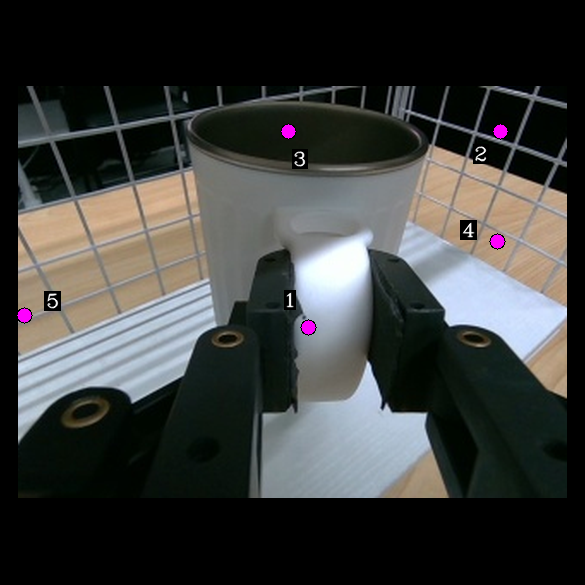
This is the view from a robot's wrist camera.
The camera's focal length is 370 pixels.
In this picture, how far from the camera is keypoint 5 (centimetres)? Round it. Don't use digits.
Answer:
twenty-three centimetres
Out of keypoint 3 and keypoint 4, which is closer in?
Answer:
keypoint 3
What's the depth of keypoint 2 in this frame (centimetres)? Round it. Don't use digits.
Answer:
sixty-eight centimetres
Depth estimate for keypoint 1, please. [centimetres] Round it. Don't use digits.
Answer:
nine centimetres
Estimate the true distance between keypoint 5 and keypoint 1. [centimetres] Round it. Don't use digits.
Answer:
twenty-one centimetres
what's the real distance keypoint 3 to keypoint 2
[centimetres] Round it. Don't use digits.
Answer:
sixty-seven centimetres
